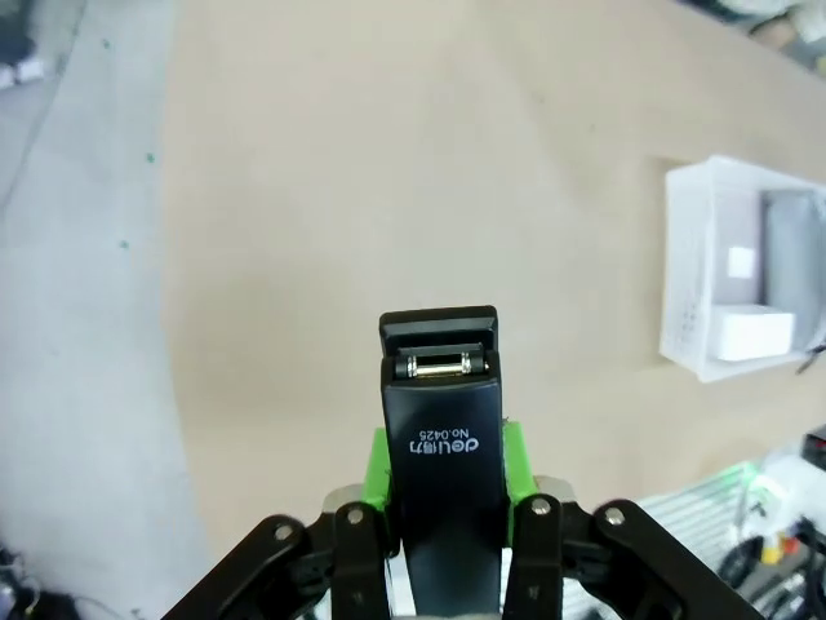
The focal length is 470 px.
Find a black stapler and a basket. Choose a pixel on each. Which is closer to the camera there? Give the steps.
Black stapler: pixel (438, 388), depth ≈ 10.5 cm
Basket: pixel (684, 297), depth ≈ 40.8 cm
Compare the depths: 10.5 < 40.8
Closer to the camera: black stapler
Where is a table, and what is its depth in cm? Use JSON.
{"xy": [387, 155], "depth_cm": 36.0}
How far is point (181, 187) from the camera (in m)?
0.328
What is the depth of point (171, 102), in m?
0.313
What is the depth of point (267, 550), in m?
0.090
